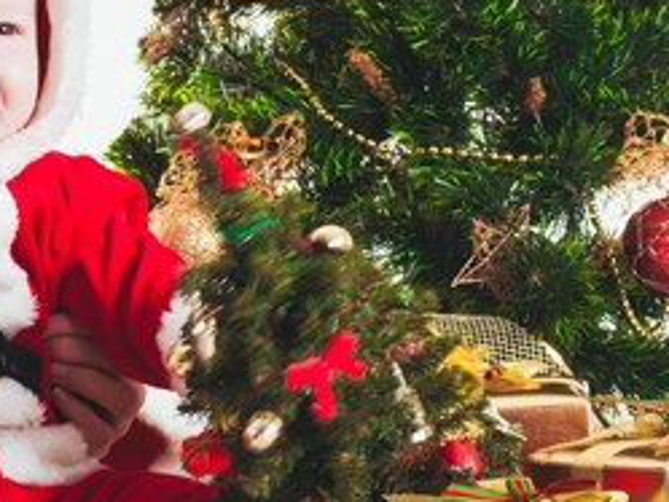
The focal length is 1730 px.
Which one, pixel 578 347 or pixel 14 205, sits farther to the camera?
pixel 578 347

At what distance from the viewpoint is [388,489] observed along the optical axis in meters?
1.18

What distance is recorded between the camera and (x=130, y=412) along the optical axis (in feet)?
4.33

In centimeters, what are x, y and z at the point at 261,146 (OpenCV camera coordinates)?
(-7, -11, 174)

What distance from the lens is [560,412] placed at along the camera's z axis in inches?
52.5

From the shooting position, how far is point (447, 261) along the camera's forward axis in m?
1.75

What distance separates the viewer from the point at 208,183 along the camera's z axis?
118 cm

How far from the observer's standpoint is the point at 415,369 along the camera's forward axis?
3.97ft

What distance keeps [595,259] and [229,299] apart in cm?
72

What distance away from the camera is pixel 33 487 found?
1.25 metres

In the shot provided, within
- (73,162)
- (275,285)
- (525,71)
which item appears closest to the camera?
(275,285)

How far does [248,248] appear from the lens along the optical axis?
114 centimetres

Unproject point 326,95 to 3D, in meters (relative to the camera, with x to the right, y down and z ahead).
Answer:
(-0.01, -0.16, 1.76)

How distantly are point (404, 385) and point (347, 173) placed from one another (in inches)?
23.6

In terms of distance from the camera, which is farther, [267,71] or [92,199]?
[267,71]

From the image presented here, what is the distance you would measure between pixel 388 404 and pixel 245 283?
0.42ft

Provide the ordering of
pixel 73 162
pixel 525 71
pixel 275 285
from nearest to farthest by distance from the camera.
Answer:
1. pixel 275 285
2. pixel 73 162
3. pixel 525 71

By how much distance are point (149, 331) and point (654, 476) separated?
37cm

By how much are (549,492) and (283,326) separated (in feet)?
0.69

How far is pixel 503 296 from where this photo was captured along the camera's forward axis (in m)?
1.70

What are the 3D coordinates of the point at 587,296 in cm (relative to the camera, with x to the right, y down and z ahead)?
(24, 4, 170)

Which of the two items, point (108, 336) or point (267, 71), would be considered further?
point (267, 71)
